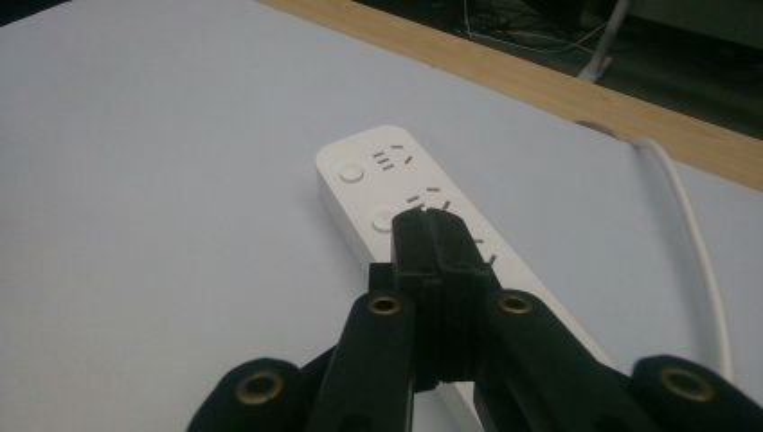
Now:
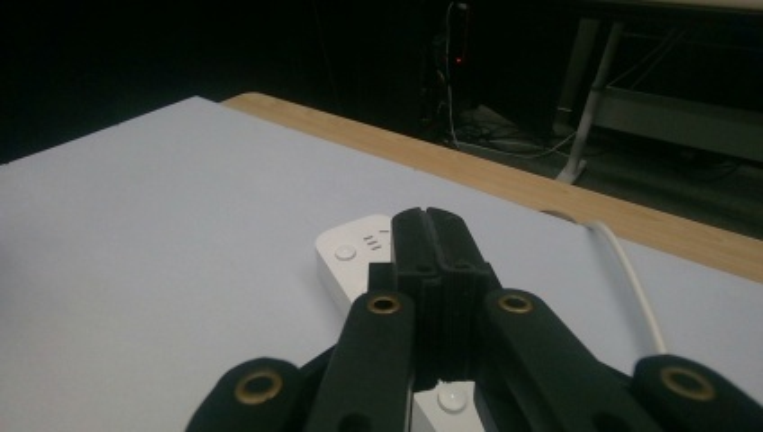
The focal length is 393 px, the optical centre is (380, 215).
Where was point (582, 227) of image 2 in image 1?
[626, 144]
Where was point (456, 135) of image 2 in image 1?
[469, 25]
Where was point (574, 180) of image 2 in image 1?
[596, 80]
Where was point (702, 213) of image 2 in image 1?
[729, 120]
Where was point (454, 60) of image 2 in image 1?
out of view
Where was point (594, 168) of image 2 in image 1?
[620, 66]
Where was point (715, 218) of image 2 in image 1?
[741, 126]
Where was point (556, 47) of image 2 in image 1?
out of view
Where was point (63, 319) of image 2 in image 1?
[32, 244]
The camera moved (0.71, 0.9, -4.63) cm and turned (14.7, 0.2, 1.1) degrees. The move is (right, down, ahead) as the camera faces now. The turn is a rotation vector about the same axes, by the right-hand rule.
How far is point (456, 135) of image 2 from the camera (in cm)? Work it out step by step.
Match in image 1: (469, 25)
Lens distortion: small
Corrected for the turn = (469, 25) rotated by (-14.7, -0.2, -1.1) degrees = (458, 137)
Parallax in x = 458 - 456 = 2 px, too small to triangulate
Depth by eye: about 208.7 cm
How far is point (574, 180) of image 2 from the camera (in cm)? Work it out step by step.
Match in image 1: (596, 80)
Lens distortion: small
Corrected for the turn = (596, 80) rotated by (-14.7, -0.2, -1.1) degrees = (581, 182)
Parallax in x = 581 - 574 = 7 px, too small to triangulate
Depth by eye: about 167.1 cm
